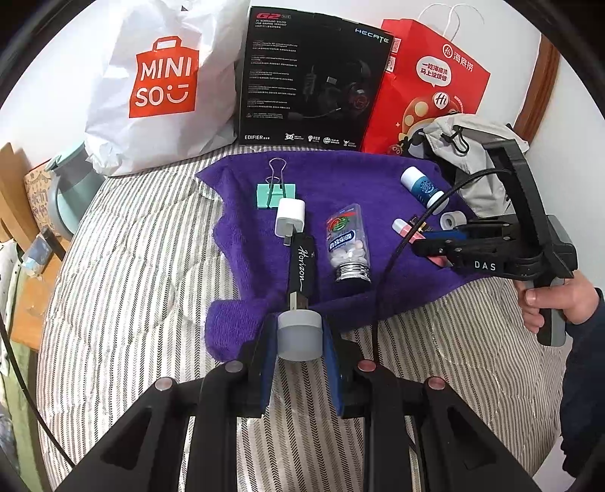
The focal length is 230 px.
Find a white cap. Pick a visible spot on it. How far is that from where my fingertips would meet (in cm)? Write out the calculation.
Where the fingertips would meet: at (298, 323), depth ≈ 13.1 cm
White cap: at (299, 327), depth ≈ 10.8 cm
Ahead = object depth - fingertip depth = 10.8 - 13.1 = -2.3 cm
Right of the fingertips ≈ 0.0 cm
Down from the fingertips ≈ -0.4 cm
Total distance = √(ahead² + right² + down²) = √((-2.3)² + 0.0² + (-0.4)²) = 2.3 cm
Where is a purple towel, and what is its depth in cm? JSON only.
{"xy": [331, 181], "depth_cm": 29.3}
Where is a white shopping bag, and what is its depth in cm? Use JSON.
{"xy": [162, 103], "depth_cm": 18.9}
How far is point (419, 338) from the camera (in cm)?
18.4
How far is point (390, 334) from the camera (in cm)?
18.3
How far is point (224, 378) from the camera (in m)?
0.071
